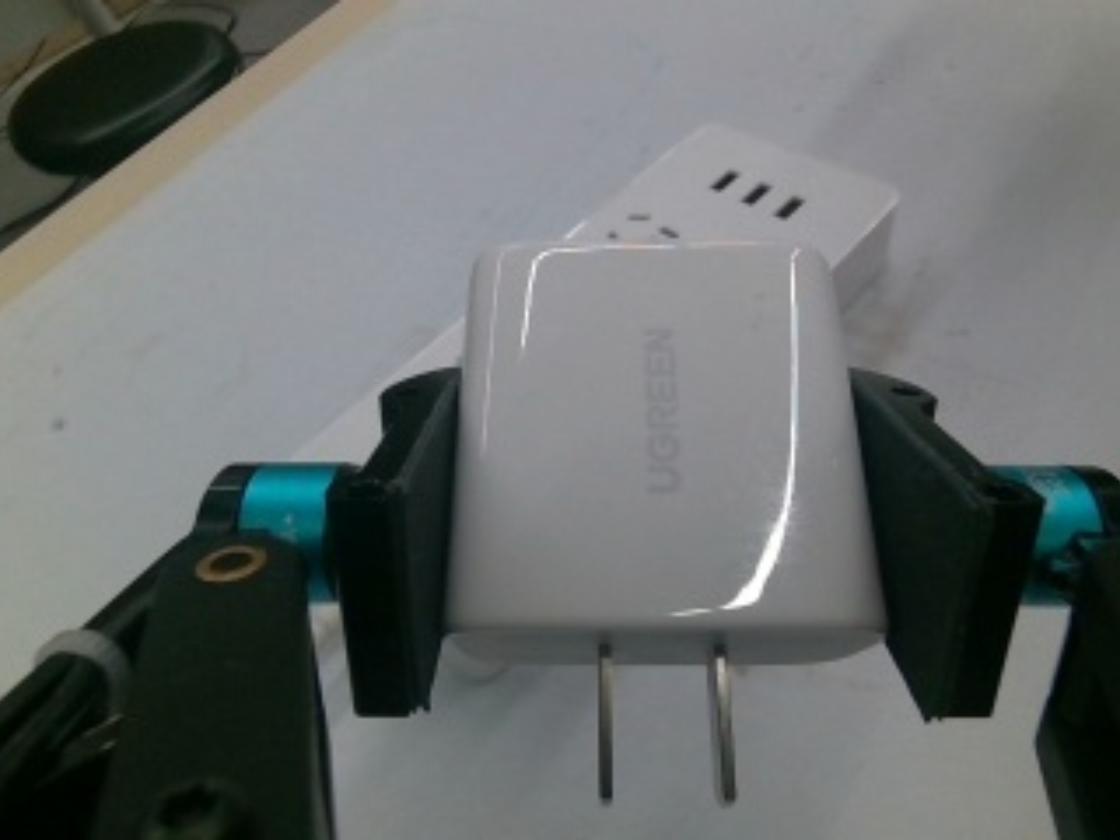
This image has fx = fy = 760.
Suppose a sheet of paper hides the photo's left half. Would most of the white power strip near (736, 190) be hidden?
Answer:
No.
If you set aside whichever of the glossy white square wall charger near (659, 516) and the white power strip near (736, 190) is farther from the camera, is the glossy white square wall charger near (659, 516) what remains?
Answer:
Yes.
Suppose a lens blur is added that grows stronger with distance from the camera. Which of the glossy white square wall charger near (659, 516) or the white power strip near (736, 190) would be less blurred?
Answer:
The glossy white square wall charger.
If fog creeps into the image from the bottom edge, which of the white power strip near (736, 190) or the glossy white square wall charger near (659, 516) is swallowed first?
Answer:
The glossy white square wall charger.
